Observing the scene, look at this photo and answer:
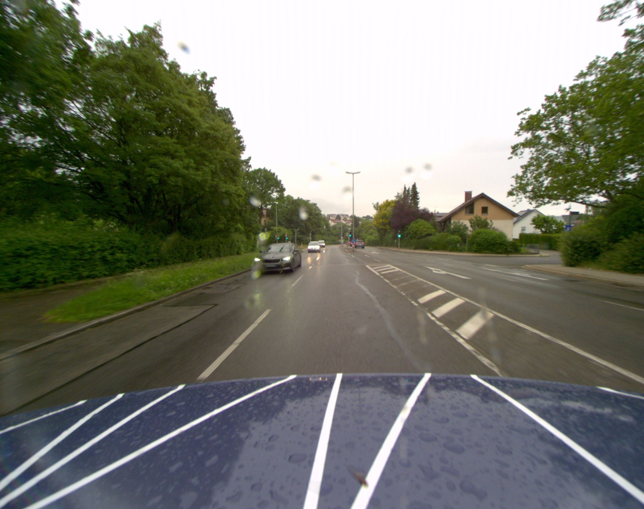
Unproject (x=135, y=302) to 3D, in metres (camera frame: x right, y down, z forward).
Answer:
(-4.68, 1.19, 7.07)

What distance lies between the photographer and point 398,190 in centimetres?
5102

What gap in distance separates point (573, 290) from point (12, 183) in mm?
22997

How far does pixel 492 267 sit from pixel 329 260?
453 inches

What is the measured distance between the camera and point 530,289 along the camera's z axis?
799cm

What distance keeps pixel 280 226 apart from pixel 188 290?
6374cm

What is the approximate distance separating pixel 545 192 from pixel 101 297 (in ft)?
90.9

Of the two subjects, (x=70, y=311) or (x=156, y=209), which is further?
(x=156, y=209)

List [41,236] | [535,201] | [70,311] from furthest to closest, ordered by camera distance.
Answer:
1. [535,201]
2. [41,236]
3. [70,311]

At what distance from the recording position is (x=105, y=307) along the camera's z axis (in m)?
6.49

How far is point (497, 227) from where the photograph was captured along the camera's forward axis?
1305 inches

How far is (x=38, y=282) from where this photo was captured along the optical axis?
27.4ft

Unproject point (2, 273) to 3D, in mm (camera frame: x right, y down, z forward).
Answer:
(-8213, 464, 7433)

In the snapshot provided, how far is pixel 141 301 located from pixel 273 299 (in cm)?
331

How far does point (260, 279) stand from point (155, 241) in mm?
6127

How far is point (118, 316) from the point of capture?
20.5ft

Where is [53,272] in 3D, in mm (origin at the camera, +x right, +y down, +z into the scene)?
(-8208, 525, 8733)

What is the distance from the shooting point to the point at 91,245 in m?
9.98

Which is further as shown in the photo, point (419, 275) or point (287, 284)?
point (419, 275)

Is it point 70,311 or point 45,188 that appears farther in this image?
point 45,188

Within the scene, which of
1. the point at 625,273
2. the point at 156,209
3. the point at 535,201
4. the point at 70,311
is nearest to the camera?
the point at 70,311

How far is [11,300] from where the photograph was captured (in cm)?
753

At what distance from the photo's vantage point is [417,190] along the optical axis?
60.4 m
